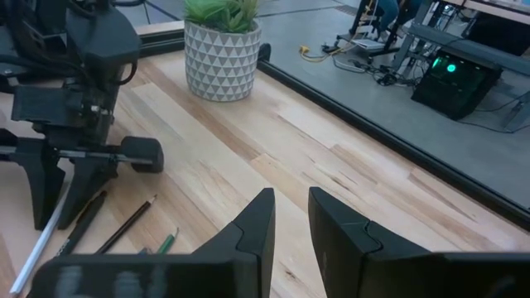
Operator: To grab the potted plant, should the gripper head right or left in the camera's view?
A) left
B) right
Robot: A
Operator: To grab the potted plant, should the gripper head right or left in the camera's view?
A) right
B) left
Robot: B
